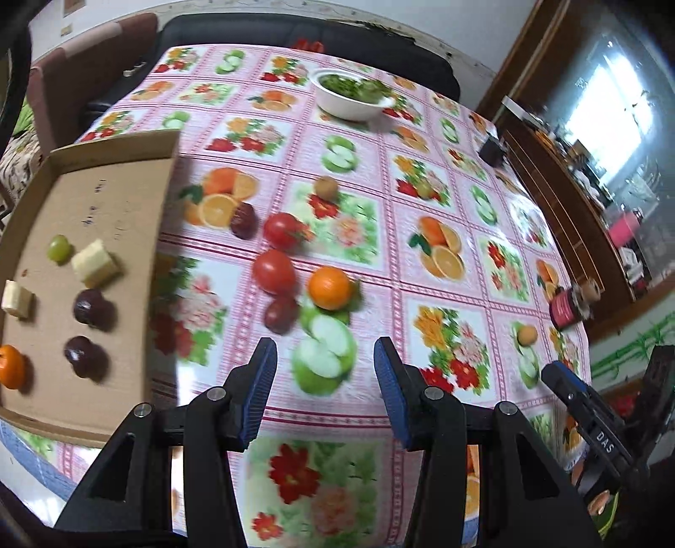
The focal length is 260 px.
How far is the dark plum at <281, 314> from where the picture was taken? ~17.9cm.
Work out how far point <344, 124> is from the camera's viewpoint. ~36.0cm.
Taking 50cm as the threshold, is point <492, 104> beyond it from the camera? Yes.
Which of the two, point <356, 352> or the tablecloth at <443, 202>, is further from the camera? The tablecloth at <443, 202>.
